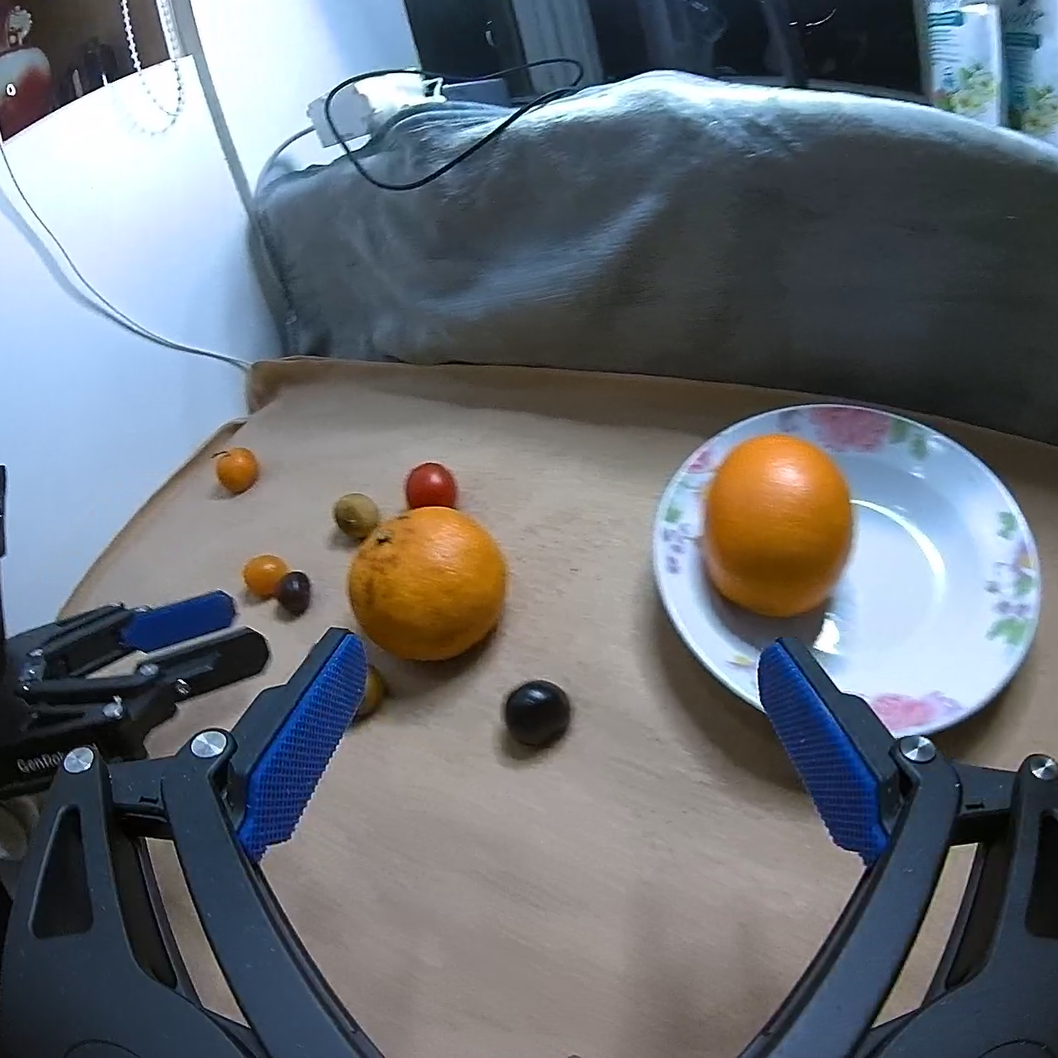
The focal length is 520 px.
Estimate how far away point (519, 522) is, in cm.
27.8
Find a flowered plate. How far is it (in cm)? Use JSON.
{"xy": [975, 503], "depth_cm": 19.1}
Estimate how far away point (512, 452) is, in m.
0.32
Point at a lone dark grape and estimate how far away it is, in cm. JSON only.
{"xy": [536, 711], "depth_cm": 18.2}
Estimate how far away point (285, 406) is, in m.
0.44
